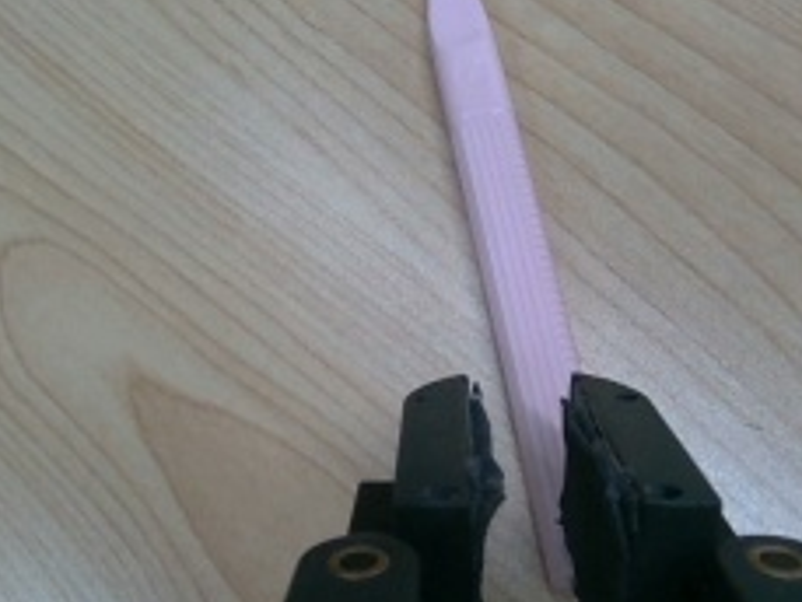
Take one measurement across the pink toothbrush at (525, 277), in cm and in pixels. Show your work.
True size ≈ 1.2 cm
Edges: (486, 286), (551, 272)
Size in pixels = √((551 − 486)² + (286 − 272)²) = 66 px
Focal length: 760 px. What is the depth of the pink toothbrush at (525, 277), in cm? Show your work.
Depth = focal length × true size ÷ size in pixels = 760 × 1.2 ÷ 66 = 13.8 cm
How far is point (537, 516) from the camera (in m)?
0.114
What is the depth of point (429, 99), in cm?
15.1
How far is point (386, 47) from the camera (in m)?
0.157
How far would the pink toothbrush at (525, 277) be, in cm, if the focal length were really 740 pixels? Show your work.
Depth = focal length × true size ÷ size in pixels = 740 × 1.2 ÷ 66 = 13.5 cm
